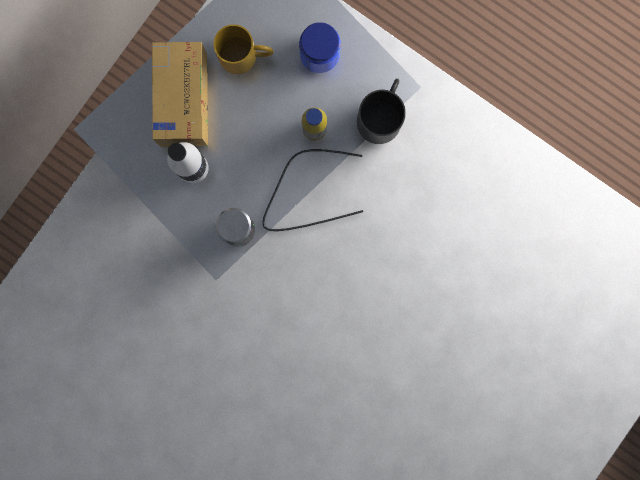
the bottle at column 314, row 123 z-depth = 183 centimetres.
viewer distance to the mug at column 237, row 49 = 197 centimetres.
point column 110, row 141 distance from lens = 196 centimetres.
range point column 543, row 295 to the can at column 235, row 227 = 61 centimetres.
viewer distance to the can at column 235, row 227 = 183 centimetres.
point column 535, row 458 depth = 193 centimetres.
